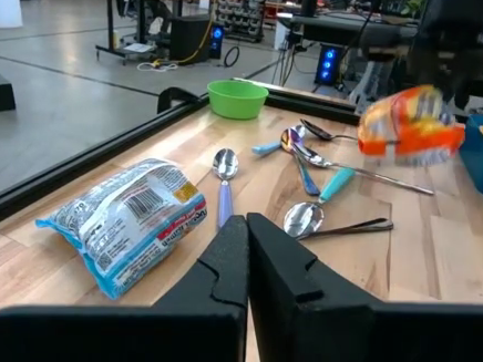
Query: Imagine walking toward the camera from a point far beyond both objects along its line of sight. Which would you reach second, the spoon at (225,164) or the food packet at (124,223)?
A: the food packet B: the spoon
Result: A: the food packet
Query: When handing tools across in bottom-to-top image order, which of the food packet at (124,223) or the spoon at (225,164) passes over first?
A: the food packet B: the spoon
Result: A: the food packet
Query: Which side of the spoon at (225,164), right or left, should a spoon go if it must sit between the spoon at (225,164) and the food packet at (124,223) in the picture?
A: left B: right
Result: A: left
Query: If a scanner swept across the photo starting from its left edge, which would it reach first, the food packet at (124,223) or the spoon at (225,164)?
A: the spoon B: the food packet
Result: B: the food packet
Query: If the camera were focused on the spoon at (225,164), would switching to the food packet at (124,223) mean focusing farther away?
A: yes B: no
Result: B: no
